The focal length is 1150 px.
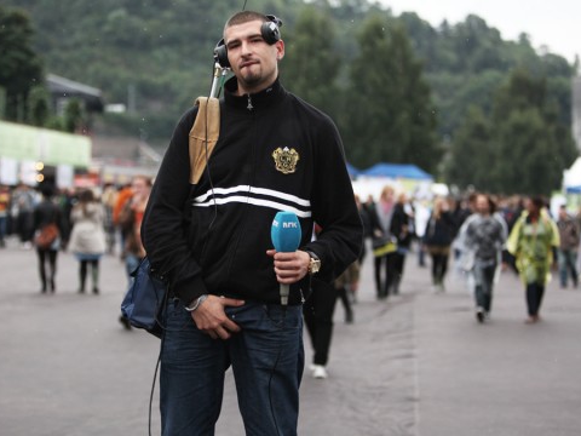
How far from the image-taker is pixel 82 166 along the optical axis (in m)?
52.4

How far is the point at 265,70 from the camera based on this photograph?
3745 mm

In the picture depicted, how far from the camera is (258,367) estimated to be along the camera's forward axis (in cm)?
372

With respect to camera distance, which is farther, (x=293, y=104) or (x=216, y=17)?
(x=216, y=17)

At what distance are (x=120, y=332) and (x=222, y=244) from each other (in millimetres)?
8630

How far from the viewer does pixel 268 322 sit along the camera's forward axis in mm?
3695

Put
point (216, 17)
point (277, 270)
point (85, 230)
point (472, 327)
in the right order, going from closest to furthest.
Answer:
point (277, 270)
point (472, 327)
point (85, 230)
point (216, 17)

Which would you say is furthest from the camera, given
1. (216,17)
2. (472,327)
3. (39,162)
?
(216,17)

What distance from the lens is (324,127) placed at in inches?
152

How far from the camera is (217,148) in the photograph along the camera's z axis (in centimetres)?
372

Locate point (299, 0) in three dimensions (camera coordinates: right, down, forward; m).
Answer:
(0.61, -14.58, 77.18)

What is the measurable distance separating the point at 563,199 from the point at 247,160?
34591 mm

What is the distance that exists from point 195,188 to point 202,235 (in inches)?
6.7

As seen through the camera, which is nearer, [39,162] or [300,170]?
[300,170]

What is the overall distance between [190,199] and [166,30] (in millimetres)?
73618

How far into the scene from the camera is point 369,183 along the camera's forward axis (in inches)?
2003

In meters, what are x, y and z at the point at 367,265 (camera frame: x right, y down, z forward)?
(2.03, 1.27, 30.50)

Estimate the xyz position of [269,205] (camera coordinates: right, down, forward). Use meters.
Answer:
(-0.07, -0.04, 3.69)

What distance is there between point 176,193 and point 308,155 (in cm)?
46

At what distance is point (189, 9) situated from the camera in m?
65.2

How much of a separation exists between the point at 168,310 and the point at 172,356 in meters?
0.15

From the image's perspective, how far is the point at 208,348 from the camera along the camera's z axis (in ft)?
12.3
